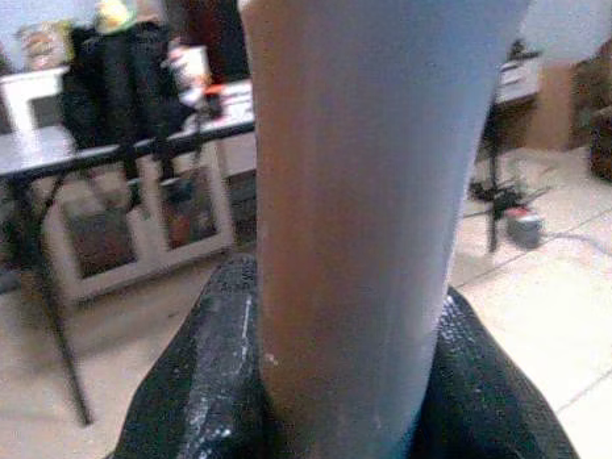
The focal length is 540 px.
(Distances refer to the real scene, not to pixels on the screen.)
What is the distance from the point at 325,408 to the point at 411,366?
0.41 inches

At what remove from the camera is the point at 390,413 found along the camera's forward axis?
0.199 feet

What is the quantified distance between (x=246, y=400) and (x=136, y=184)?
3.558 ft

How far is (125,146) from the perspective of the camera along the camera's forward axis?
1045 mm

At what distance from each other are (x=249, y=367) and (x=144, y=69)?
1072 millimetres

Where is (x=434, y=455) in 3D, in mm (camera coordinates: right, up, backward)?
(15, -26, -64)

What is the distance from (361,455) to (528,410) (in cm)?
1.9

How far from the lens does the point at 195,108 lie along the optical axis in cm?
121.2

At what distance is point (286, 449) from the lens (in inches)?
2.54

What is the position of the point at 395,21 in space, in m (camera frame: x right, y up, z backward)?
(0.008, 0.019, -0.051)

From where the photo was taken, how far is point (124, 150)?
1.048m

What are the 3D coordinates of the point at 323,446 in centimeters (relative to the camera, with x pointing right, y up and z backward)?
(0.2, -2.5, -6.2)

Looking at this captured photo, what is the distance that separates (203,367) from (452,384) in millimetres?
29

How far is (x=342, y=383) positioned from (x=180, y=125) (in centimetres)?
119.5

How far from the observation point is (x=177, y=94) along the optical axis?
117.2cm

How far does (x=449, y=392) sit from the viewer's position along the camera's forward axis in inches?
2.49

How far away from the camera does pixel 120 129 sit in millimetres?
1031

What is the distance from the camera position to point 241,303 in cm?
6.8
